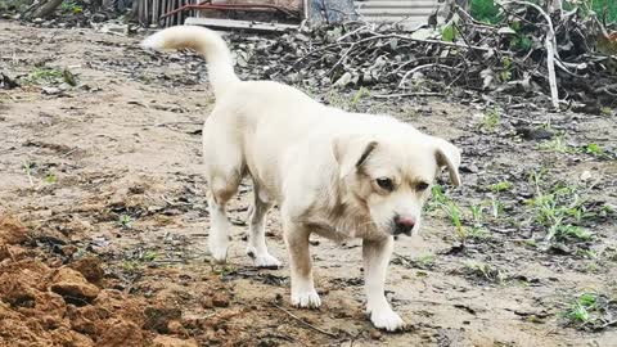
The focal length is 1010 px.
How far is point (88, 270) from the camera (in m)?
4.62
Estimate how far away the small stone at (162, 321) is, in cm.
417.6
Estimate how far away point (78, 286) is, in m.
4.21
